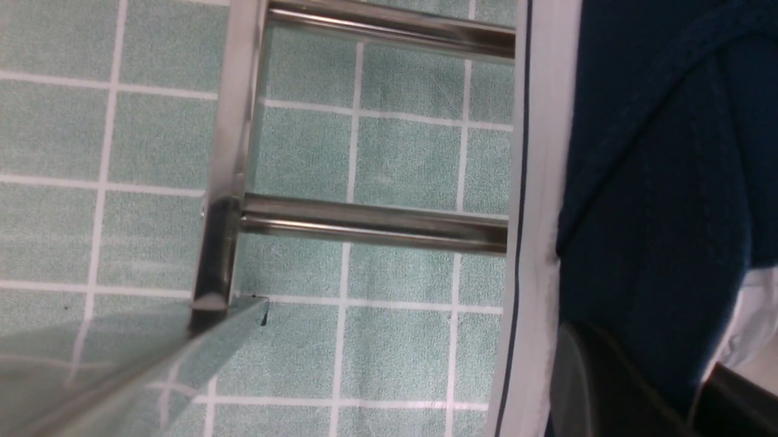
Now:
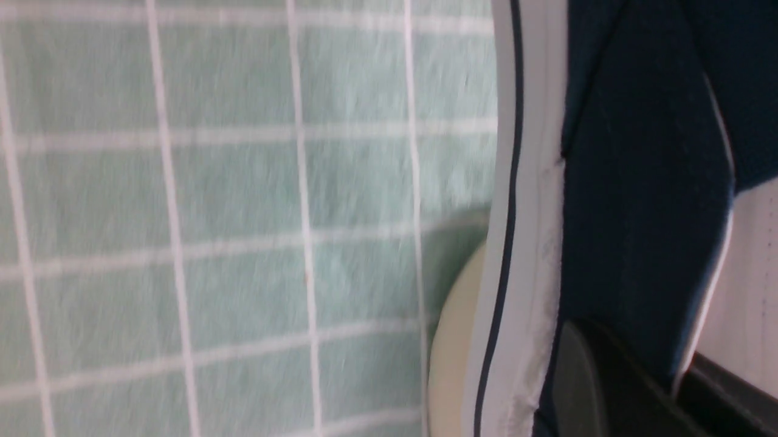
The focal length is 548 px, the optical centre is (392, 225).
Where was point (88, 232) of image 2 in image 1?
out of view
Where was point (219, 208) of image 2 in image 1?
out of view
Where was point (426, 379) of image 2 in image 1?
out of view
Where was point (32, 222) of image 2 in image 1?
out of view
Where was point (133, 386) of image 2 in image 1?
out of view
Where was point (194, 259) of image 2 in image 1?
out of view
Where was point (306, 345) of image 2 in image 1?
out of view
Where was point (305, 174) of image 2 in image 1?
out of view
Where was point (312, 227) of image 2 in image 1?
out of view
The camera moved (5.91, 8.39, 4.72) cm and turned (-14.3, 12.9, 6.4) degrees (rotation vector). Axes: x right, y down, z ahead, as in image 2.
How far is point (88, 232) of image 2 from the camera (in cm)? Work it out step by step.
Same point in image 1: out of view, so can't triangulate
Depth by eye ≈ 19.1 cm
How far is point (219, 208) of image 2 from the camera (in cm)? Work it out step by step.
Same point in image 1: out of view, so can't triangulate
Depth by eye ≈ 20.6 cm
